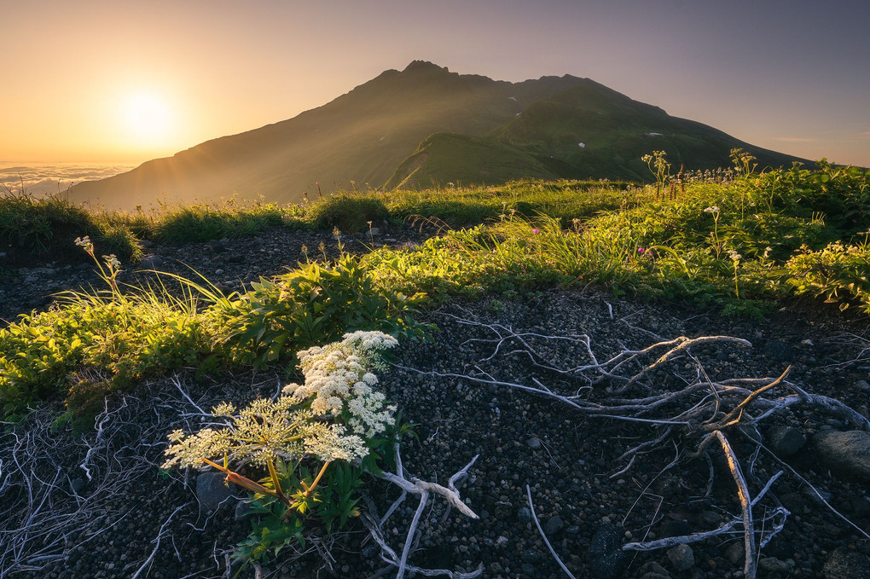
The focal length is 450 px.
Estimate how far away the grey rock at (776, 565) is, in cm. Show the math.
Edges: (758, 564), (794, 564)
Actual size ≈ 4.2 cm
Size in the image = 794 − 758 = 36 px
Depth = focal length × actual size / size in the image = 450 × 4.2 / 36 = 52.5 cm
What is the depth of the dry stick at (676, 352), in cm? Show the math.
Edges: (618, 391), (751, 343)
Actual size ≈ 23.2 cm
Size in the image = √((751 − 618)² + (391 − 343)²) = 141 px
Depth = focal length × actual size / size in the image = 450 × 23.2 / 141 = 74.0 cm
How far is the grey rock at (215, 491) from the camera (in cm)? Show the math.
Edges: (212, 471), (212, 512)
Actual size ≈ 5.9 cm
Size in the image = 512 − 471 = 41 px
Depth = focal length × actual size / size in the image = 450 × 5.9 / 41 = 64.8 cm
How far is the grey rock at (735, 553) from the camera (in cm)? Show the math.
Edges: (735, 541), (735, 566)
Actual size ≈ 2.9 cm
Size in the image = 566 − 541 = 25 px
Depth = focal length × actual size / size in the image = 450 × 2.9 / 25 = 52.2 cm
